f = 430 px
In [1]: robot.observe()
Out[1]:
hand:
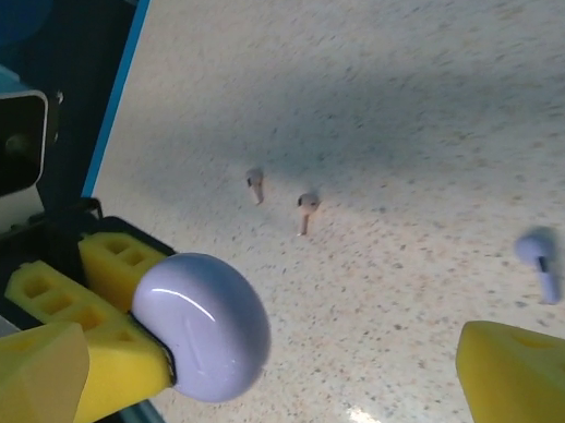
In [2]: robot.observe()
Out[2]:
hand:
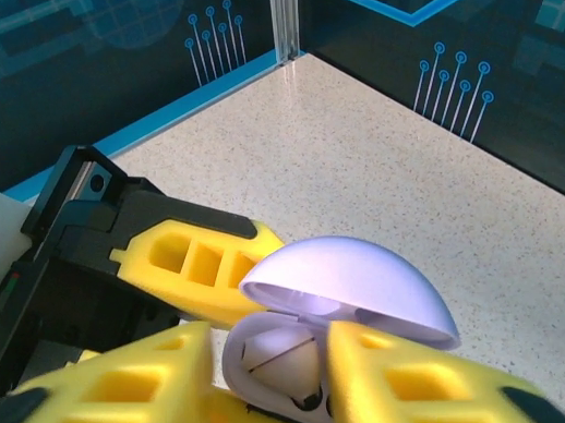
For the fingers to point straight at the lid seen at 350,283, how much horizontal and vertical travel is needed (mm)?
16 millimetres right, 17 millimetres up
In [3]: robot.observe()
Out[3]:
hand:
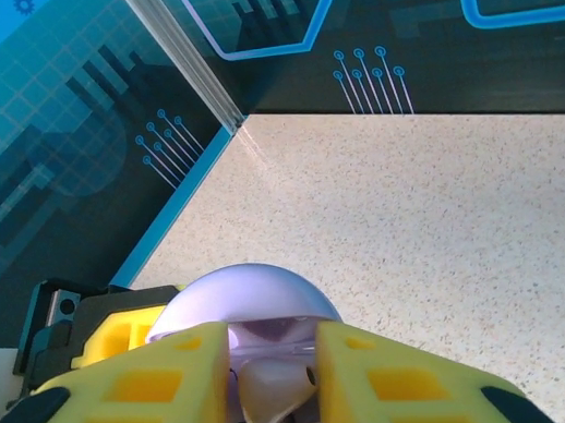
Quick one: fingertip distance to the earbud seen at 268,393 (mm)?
10 millimetres
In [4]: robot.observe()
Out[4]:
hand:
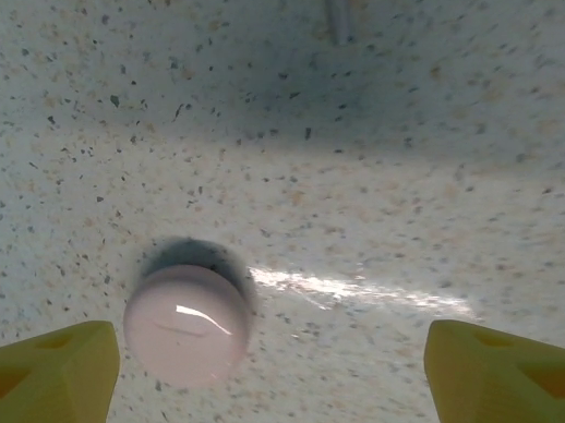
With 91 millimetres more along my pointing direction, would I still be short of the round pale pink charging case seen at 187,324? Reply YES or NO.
NO
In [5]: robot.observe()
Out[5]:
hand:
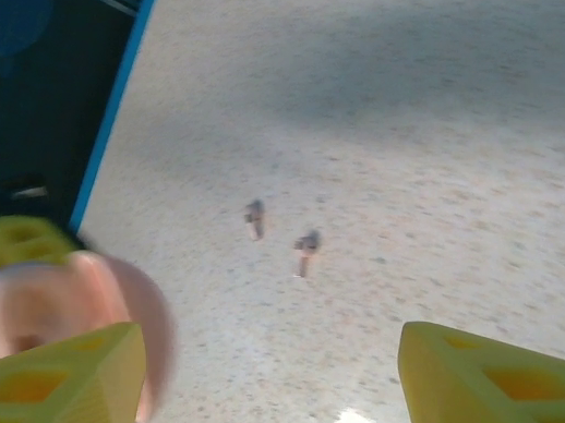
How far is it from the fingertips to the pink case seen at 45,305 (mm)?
55 millimetres
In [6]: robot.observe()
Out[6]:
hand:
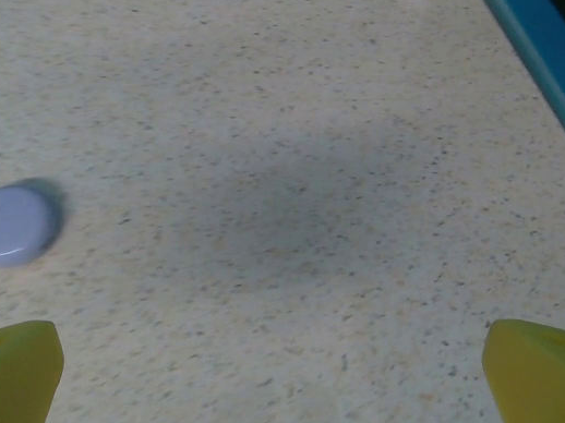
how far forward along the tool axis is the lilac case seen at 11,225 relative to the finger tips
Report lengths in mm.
134 millimetres
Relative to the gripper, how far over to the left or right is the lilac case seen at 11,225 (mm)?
144 millimetres left
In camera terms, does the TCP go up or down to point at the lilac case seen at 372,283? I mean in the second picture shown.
up
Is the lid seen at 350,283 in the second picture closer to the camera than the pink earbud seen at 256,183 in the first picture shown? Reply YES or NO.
YES
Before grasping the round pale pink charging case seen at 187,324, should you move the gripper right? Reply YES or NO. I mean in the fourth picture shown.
NO
